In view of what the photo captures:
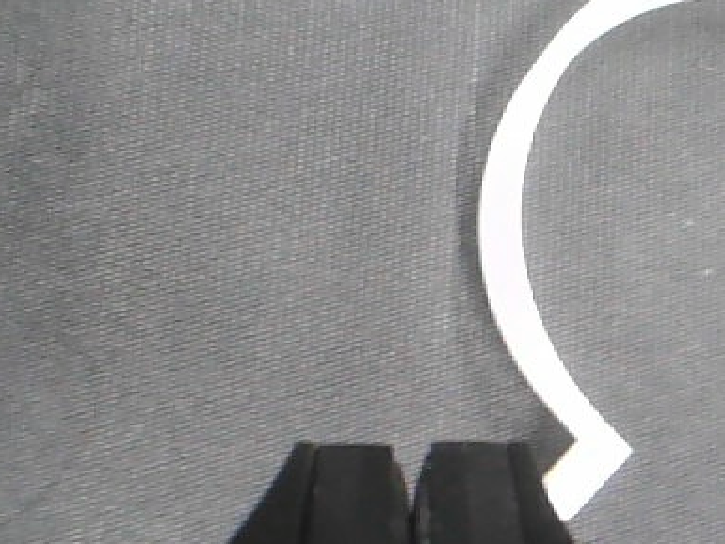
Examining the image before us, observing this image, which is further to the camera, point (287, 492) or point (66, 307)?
point (66, 307)

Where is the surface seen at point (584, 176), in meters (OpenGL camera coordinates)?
(0.066, 0.029, -0.274)

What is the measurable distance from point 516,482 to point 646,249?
0.191 metres

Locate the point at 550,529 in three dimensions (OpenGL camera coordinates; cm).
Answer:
(1.8, -2.5, -9.2)

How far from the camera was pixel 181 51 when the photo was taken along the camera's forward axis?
26.3 cm

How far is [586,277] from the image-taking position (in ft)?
0.889

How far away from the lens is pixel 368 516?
94 millimetres

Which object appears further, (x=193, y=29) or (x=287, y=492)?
(x=193, y=29)

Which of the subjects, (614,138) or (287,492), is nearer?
(287,492)

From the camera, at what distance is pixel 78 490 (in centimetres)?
25.1

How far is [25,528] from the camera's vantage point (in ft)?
0.815

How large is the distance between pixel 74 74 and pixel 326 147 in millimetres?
72

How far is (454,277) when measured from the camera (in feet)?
0.872

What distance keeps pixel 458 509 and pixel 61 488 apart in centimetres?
18.3

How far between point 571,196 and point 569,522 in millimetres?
93

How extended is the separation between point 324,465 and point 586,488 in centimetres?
17.5

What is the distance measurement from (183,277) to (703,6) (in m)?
0.178

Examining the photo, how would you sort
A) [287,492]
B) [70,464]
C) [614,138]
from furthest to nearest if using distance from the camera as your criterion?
[614,138] → [70,464] → [287,492]

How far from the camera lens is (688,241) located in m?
0.276

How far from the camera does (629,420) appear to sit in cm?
26.8

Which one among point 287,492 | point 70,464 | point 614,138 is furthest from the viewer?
point 614,138

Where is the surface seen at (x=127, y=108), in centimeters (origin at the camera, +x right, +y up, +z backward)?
(-6.5, 4.6, -26.0)

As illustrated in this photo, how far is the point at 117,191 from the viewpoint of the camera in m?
0.258
